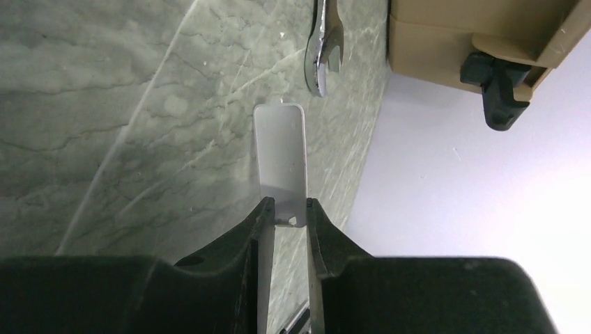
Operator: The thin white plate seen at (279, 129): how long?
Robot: 6.2 centimeters
